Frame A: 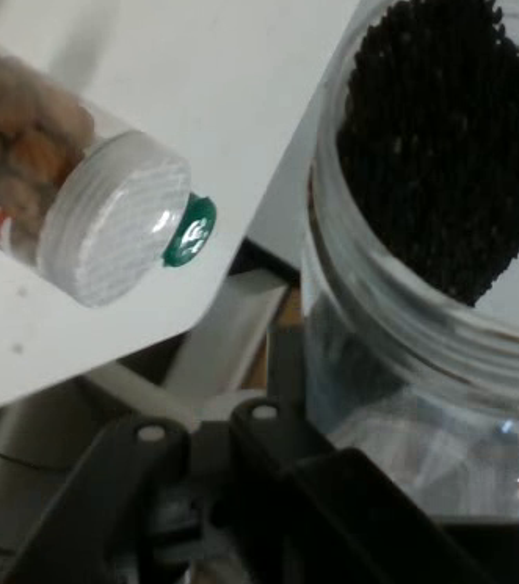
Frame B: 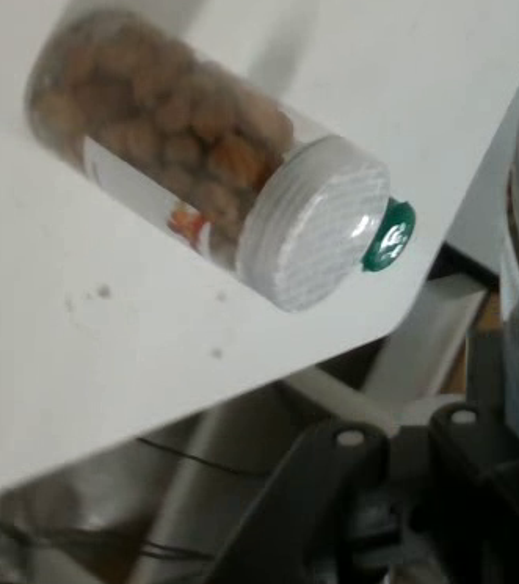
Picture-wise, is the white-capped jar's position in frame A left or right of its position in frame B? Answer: left
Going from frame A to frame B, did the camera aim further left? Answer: yes
